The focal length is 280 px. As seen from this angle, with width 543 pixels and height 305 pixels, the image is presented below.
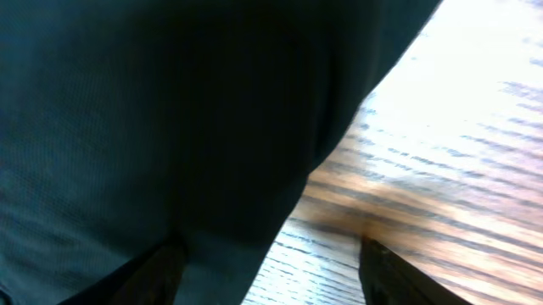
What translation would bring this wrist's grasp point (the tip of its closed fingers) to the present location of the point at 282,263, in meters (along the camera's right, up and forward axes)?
(0.004, -0.009, 0.010)

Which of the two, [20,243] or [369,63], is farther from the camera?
[20,243]

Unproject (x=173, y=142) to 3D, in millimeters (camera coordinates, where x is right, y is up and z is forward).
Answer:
(-34, 4, 94)

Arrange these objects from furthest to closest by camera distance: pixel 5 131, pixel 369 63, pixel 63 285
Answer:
1. pixel 63 285
2. pixel 5 131
3. pixel 369 63

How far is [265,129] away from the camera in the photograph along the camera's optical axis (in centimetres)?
8.8

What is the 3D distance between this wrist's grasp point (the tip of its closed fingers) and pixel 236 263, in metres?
0.020

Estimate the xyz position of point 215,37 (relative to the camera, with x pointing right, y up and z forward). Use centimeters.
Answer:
(-1.7, 3.4, 8.1)

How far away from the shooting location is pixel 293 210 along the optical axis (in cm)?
9.9

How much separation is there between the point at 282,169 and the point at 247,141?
0.048ft

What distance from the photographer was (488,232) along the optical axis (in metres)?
0.088

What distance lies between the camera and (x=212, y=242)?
10.4cm

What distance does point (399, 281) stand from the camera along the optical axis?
0.068m

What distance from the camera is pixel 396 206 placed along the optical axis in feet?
0.300

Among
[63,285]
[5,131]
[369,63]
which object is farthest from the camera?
[63,285]

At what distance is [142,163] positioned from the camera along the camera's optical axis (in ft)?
0.319

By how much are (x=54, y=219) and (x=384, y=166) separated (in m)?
0.128

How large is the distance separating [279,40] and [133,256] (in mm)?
99

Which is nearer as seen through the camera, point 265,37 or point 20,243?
point 265,37

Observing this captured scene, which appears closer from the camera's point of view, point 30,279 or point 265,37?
point 265,37

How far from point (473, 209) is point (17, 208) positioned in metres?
0.170

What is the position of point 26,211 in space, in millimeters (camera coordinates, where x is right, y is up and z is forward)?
(-100, -24, 111)

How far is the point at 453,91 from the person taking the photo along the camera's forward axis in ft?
0.263

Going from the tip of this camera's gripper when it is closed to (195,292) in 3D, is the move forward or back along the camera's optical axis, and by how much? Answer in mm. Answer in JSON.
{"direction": "forward", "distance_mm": 19}

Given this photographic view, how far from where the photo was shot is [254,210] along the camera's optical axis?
0.098 m

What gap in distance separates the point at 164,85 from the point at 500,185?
110 millimetres

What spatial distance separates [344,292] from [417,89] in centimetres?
7.6

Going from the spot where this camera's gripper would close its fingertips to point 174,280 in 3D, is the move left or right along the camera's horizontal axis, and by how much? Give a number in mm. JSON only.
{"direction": "left", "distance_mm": 31}
